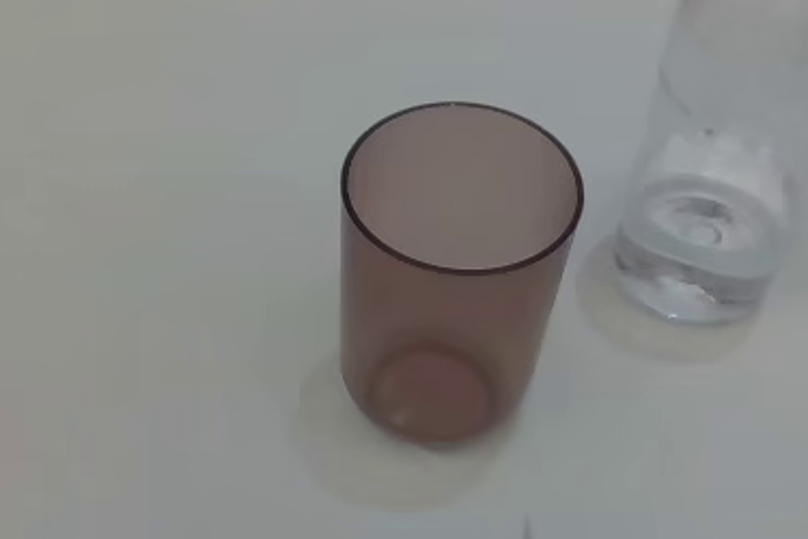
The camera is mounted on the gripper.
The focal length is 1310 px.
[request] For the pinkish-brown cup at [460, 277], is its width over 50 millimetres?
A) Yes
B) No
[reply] A) Yes
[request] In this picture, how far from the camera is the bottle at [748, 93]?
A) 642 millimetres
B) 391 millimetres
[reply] B) 391 millimetres
